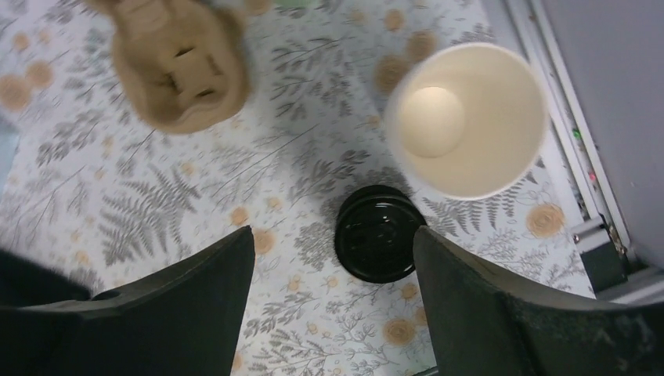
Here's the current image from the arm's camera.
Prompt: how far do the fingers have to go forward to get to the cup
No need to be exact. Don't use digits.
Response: One hundred fifty-six millimetres.

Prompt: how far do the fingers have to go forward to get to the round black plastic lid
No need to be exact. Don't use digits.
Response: One hundred two millimetres.

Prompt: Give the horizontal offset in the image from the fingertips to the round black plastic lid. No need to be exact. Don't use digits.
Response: Right: forty-two millimetres.

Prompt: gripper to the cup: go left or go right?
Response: Right.

